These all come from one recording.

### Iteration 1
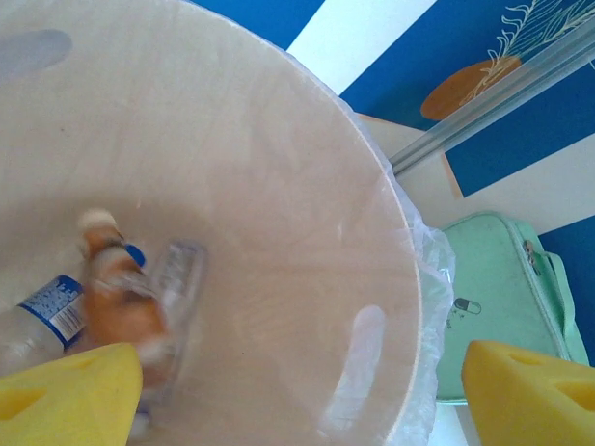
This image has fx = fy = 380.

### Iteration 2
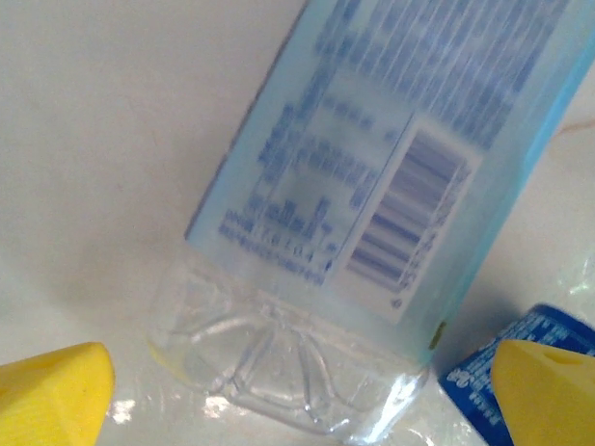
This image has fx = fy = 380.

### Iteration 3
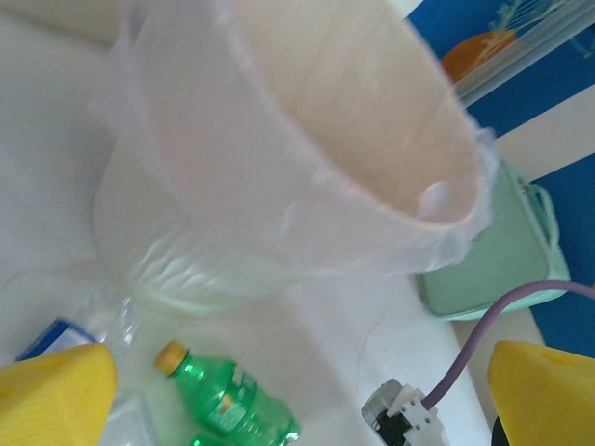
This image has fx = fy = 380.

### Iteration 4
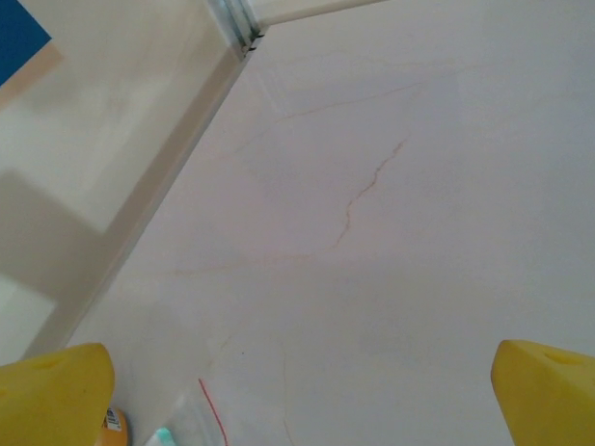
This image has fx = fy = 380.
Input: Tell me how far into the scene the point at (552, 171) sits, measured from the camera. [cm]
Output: 22.3
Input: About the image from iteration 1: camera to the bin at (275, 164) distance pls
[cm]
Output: 29.1
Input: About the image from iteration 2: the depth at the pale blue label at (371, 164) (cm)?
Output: 12.1
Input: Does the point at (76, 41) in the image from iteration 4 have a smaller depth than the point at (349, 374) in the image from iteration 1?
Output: No
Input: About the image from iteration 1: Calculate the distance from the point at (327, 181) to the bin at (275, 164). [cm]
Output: 4.3
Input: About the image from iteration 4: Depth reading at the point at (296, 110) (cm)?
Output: 35.5
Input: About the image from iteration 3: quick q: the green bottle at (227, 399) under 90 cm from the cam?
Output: Yes
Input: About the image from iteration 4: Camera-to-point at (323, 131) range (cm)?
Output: 32.2
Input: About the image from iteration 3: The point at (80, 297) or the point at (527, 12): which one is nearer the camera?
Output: point at (80, 297)
